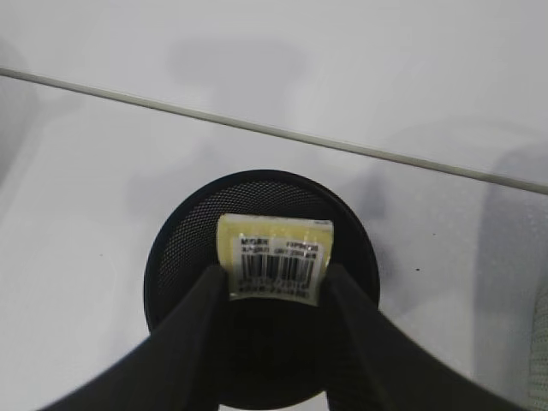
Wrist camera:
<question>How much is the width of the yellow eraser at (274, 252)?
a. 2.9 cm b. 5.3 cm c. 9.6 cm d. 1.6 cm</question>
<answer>a. 2.9 cm</answer>
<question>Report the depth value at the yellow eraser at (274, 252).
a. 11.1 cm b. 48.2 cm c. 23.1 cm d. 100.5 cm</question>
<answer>a. 11.1 cm</answer>
